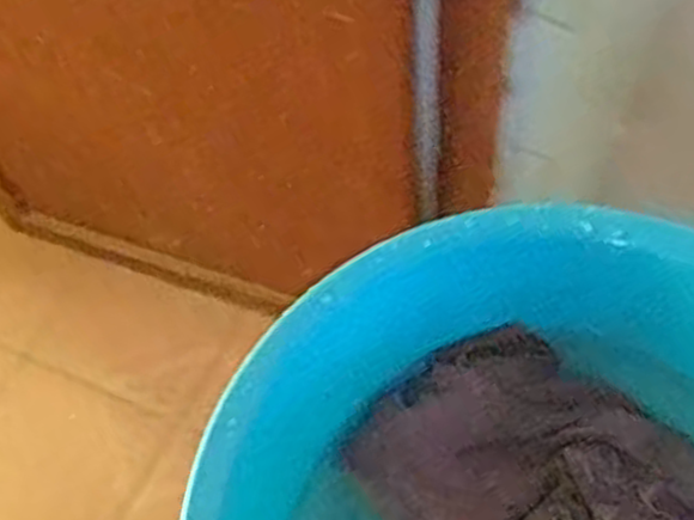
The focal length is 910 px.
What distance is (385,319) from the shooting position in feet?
1.535

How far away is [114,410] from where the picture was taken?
157.8 cm

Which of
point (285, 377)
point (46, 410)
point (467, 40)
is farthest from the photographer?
point (46, 410)

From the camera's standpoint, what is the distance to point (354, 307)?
0.456m

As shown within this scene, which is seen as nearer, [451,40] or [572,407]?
[572,407]

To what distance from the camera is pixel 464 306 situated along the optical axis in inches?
18.87

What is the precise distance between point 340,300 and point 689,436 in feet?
0.645

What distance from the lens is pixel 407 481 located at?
469 millimetres

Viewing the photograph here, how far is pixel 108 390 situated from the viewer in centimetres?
160.2

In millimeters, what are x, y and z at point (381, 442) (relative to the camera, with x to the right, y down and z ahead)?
(18, 96, 475)

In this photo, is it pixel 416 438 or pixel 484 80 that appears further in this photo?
pixel 484 80

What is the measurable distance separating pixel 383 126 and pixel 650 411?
704mm

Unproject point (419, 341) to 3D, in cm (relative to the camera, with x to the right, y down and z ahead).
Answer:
(3.8, 4.3, 47.8)

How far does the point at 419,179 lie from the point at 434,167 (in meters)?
0.032

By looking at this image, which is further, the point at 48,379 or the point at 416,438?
the point at 48,379

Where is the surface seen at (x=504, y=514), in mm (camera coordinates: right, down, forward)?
(81, 131, 457)

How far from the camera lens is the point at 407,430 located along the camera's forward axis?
1.561 feet

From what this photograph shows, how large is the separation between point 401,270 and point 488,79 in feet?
1.865

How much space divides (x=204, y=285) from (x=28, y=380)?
34.2cm

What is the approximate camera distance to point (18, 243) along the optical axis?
1782mm

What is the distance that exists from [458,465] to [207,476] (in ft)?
0.440

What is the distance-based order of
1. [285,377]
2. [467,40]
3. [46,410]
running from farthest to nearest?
[46,410] → [467,40] → [285,377]

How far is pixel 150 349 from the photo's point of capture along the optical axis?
63.94 inches
